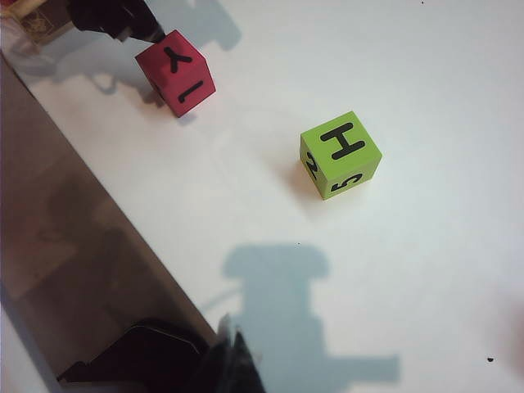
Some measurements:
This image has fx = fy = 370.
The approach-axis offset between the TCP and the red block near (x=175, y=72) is 29.8cm.
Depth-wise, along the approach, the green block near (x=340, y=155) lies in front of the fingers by 22.2cm.
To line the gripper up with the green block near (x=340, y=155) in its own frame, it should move 6.6cm to the right and 5.3cm down.
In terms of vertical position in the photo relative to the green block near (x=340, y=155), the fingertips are further down.
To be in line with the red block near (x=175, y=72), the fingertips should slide 8.3cm to the left.
